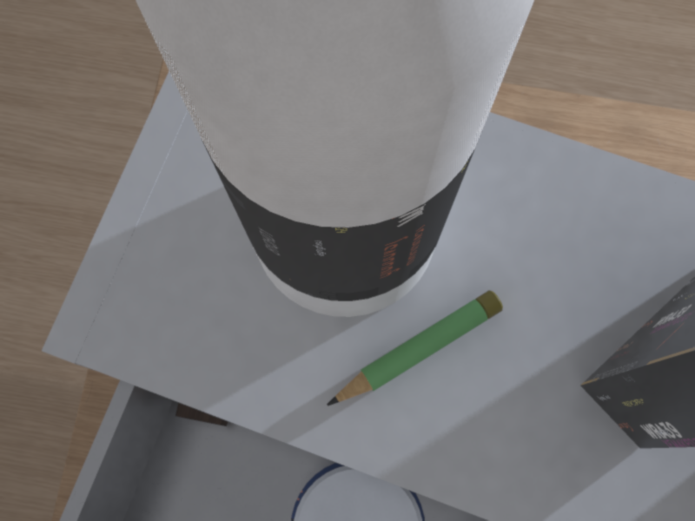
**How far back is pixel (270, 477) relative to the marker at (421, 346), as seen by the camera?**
13.0 cm

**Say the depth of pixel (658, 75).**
198.3 cm

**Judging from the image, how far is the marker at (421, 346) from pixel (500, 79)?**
19.6 cm

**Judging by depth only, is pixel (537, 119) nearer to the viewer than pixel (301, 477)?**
nope

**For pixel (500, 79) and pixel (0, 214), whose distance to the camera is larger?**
pixel (0, 214)

